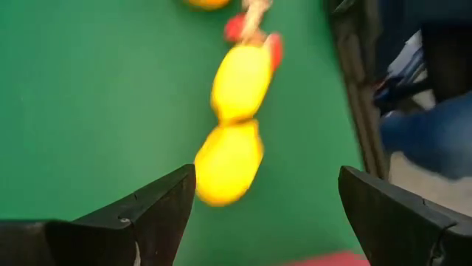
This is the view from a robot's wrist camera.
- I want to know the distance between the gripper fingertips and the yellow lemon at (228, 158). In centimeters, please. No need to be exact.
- 7cm.
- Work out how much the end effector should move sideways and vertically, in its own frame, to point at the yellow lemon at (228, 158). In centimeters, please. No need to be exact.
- Left: 2cm and down: 2cm.
